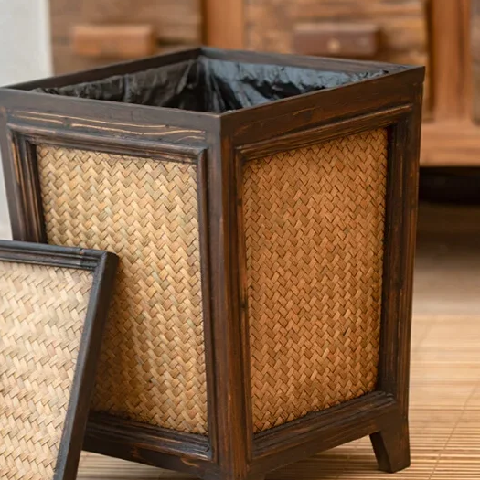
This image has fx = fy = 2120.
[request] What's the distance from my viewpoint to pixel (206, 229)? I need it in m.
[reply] Roughly 1.49 metres.
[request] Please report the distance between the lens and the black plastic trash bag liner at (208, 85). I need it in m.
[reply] Roughly 1.73 metres.
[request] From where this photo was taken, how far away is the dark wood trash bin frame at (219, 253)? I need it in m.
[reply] Roughly 1.48 metres.
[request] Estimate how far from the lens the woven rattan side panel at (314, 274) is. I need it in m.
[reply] Roughly 1.56 metres.
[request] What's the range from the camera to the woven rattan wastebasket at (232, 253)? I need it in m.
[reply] Roughly 1.49 metres.
